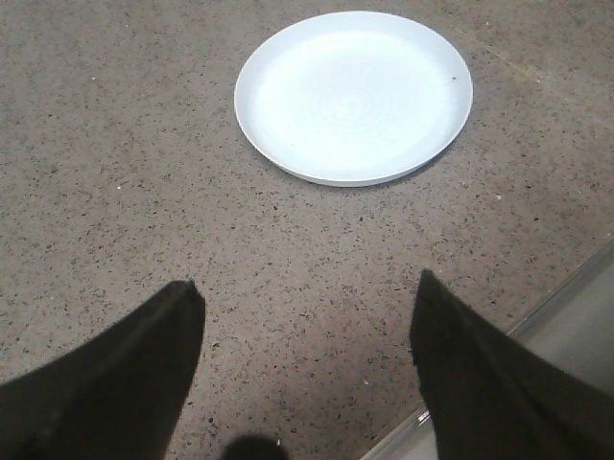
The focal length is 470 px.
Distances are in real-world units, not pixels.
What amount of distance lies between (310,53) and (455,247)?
21.4 centimetres

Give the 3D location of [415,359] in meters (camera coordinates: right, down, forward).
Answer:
(0.026, 0.037, 0.116)

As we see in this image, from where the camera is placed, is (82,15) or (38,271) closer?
(38,271)

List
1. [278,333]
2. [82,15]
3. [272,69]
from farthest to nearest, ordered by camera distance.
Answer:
[82,15], [272,69], [278,333]

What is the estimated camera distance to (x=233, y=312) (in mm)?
297

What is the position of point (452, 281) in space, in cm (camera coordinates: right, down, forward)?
(9.1, 4.5, 29.6)

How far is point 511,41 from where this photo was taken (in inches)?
16.08

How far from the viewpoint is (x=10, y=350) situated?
295mm

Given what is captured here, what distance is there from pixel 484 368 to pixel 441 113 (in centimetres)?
30.6

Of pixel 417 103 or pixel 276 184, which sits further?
pixel 417 103

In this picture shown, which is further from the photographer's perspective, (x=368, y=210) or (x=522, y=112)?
(x=522, y=112)

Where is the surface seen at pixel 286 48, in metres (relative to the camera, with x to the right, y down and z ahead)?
(-0.019, -0.139, 0.409)

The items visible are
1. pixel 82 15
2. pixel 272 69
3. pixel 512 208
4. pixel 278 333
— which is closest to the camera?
pixel 278 333

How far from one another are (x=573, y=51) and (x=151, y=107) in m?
0.358

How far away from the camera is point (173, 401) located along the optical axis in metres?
0.102

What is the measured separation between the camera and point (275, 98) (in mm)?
390

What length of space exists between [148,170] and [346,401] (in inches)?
8.83

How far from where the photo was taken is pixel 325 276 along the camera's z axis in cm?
30.5

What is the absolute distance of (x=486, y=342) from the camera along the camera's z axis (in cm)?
8.6

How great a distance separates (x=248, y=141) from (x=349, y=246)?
124 millimetres

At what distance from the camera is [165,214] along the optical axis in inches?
13.46

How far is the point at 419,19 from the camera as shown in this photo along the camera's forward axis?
435 millimetres

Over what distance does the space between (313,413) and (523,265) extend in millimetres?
158
